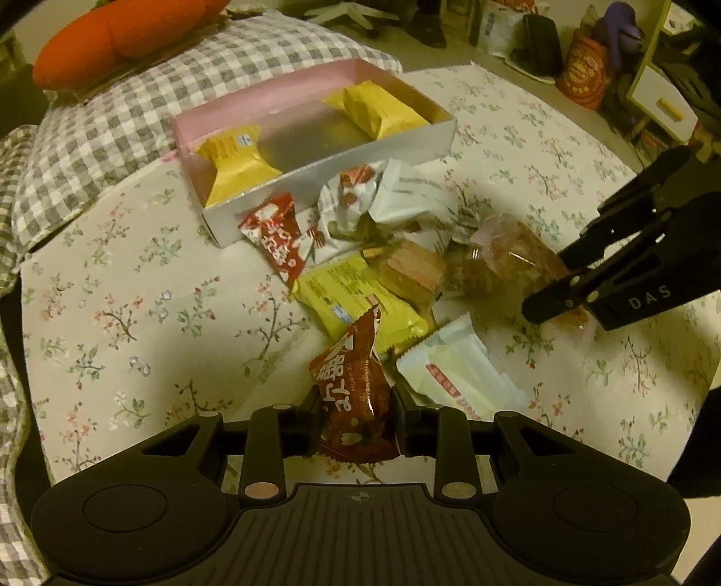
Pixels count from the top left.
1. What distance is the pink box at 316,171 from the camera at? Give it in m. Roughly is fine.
0.26m
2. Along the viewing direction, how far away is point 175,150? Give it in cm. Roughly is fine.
34cm
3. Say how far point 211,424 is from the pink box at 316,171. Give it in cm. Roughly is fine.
23cm
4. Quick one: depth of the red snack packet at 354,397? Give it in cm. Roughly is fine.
13cm
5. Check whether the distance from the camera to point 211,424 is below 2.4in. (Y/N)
N
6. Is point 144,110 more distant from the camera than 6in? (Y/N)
Y
